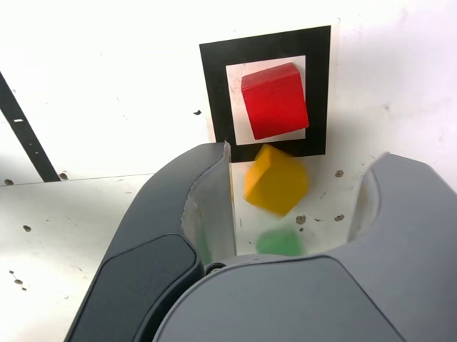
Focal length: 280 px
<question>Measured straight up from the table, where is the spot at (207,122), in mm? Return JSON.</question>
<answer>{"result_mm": 0}</answer>
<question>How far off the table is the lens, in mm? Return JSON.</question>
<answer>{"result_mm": 229}</answer>
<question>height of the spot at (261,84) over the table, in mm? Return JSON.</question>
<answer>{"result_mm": 42}</answer>
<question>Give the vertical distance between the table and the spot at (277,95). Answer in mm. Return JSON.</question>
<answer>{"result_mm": 43}</answer>
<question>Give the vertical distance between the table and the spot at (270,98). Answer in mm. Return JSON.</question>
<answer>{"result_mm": 43}</answer>
